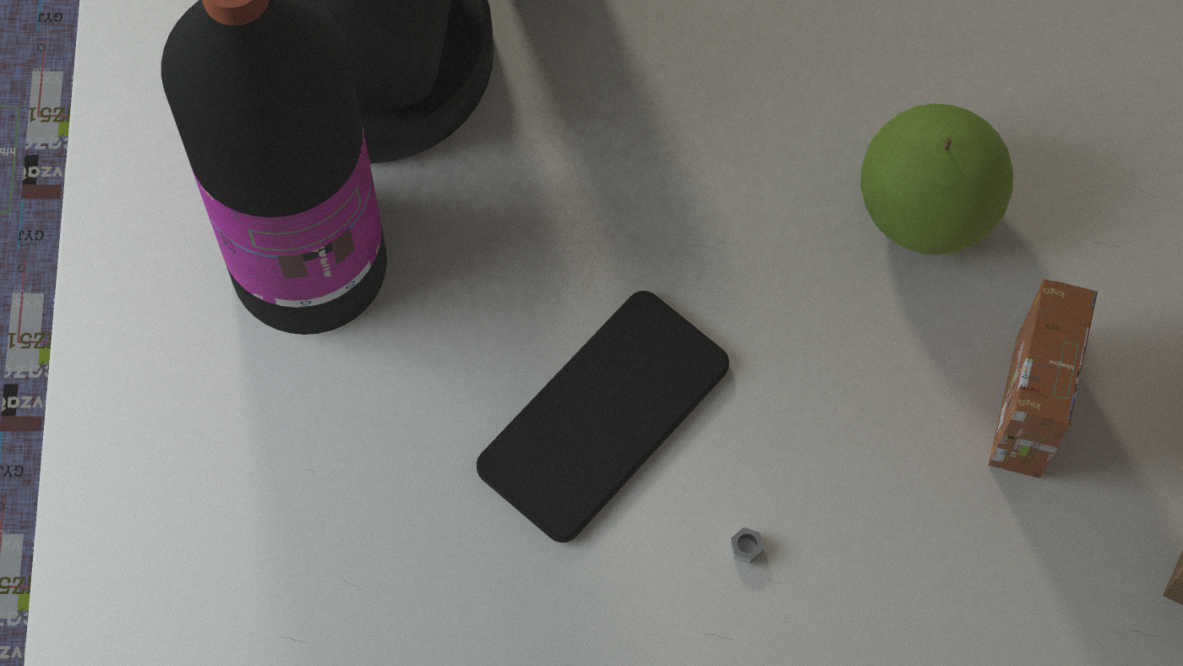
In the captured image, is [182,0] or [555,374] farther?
[182,0]

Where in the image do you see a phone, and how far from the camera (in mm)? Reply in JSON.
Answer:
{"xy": [602, 416], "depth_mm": 1279}

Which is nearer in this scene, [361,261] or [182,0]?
[361,261]

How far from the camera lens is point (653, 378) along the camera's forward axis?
128.7cm

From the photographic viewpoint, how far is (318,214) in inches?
46.16

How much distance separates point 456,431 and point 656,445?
10.9 cm

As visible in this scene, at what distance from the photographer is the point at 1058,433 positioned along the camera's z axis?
47.61 inches

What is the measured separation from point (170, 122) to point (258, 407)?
0.185 meters

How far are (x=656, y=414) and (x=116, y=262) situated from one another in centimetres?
31.6

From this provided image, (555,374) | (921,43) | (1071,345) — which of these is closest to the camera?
(1071,345)

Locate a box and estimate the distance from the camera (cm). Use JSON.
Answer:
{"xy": [1043, 378], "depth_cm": 120.5}

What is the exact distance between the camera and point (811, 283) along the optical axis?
1317mm

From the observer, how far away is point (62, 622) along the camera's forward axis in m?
1.244

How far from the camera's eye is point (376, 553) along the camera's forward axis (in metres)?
1.258

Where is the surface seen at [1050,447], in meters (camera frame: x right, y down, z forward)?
(0.240, 0.060, 1.229)

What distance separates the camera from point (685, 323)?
1.299 metres

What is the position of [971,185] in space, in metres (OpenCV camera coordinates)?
(0.203, -0.079, 1.261)

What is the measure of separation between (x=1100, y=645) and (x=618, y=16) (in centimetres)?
45.4

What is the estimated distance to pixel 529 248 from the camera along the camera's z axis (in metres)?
1.325
